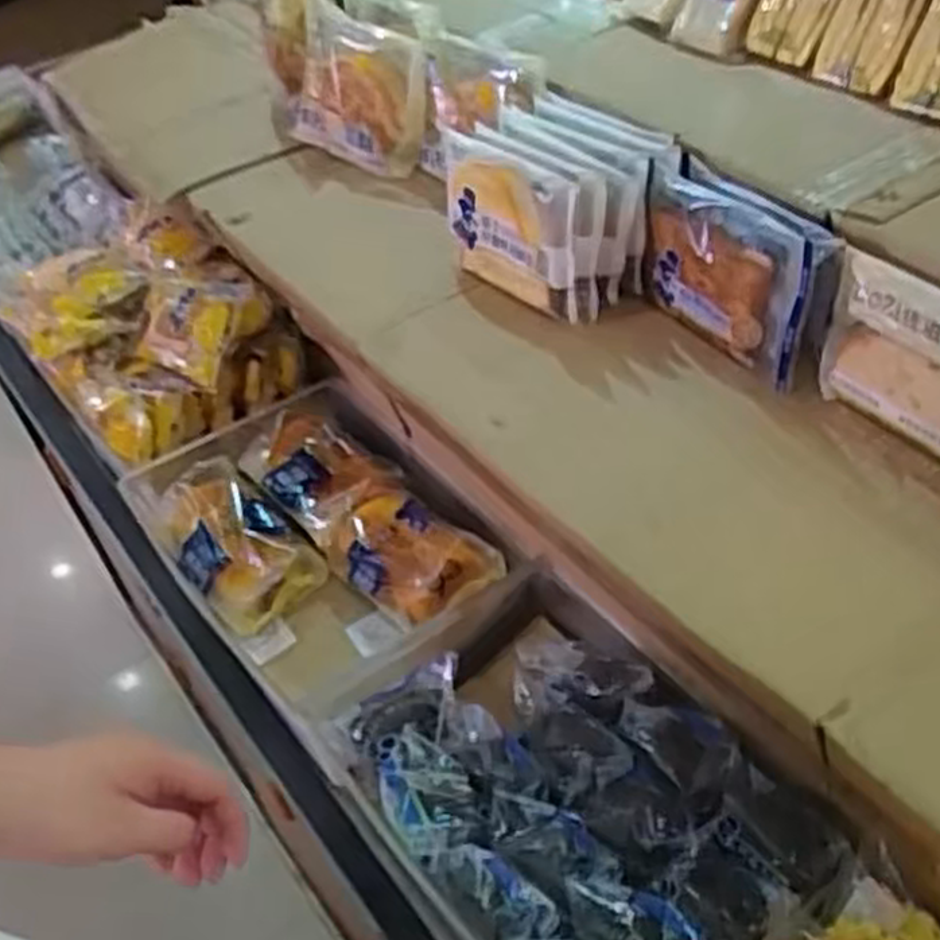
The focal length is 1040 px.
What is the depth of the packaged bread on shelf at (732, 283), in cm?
68.9
